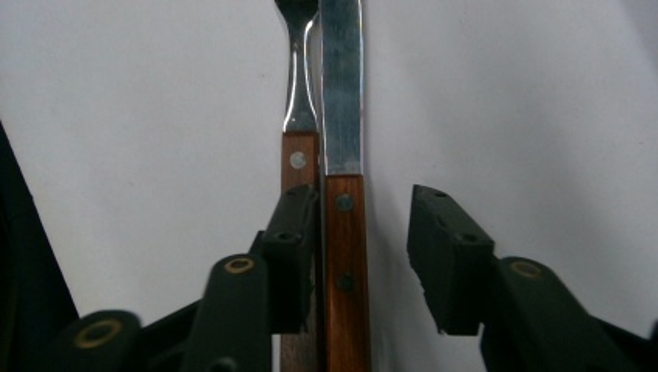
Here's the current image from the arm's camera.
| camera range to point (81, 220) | 13.1 cm |
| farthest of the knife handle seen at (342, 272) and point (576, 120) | point (576, 120) |
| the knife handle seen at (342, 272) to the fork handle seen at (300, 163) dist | 3.8 cm |
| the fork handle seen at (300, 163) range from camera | 11.0 cm |
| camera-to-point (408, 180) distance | 12.1 cm |
